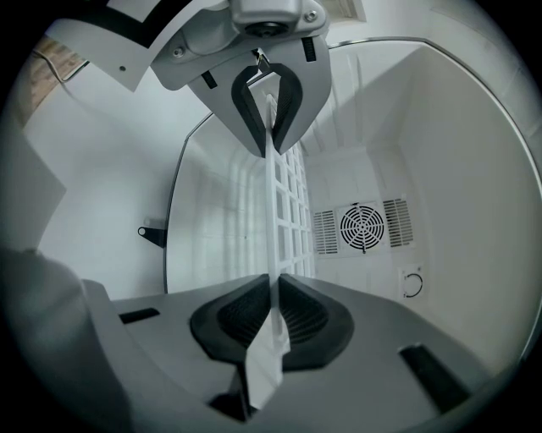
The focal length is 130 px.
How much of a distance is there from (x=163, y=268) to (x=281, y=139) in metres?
0.27

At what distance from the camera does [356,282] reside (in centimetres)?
19.4

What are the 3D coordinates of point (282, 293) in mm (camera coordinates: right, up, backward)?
(7, -69, -93)

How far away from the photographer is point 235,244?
26.5 cm

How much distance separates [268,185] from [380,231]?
22.4 centimetres

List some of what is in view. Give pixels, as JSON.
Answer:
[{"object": "shelf", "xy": [291, 212]}]

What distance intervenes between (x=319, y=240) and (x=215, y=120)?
0.30 m

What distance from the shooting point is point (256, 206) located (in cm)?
33.1

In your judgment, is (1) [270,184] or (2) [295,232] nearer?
(1) [270,184]

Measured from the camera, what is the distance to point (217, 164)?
25.9cm

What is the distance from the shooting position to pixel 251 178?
33.2 centimetres

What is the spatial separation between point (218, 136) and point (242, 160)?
3.28 inches

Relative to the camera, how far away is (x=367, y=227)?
20.4 centimetres

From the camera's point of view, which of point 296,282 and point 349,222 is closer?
point 296,282

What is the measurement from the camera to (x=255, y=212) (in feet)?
1.07

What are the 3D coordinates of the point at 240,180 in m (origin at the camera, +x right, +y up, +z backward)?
(-0.083, 0.072, -0.307)

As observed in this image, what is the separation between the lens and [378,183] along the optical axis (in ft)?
0.70

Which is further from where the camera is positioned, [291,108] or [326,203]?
[326,203]
